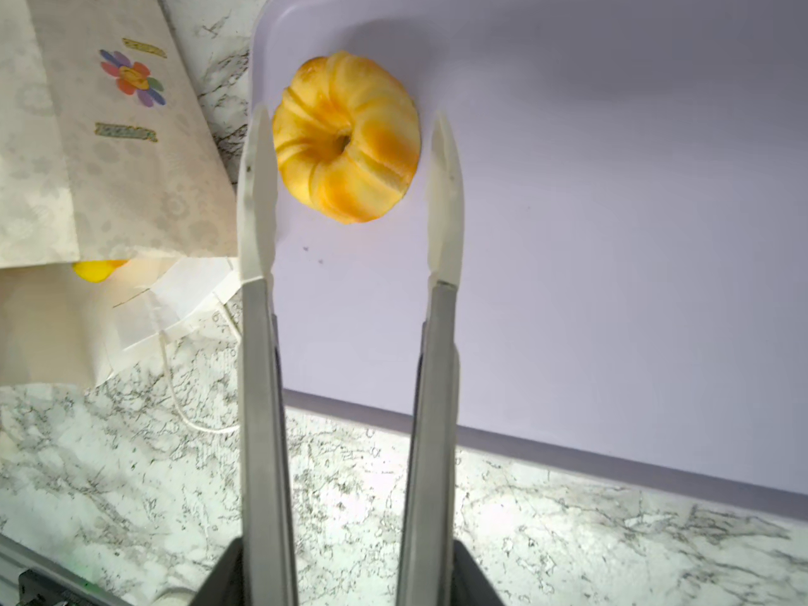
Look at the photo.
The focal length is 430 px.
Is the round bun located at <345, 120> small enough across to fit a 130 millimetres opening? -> yep
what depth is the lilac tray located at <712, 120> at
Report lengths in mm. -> ~203 millimetres
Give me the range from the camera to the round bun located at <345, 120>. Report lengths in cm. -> ~24.4 centimetres
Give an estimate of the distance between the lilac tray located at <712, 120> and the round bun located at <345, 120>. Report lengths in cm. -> ~18.2 centimetres
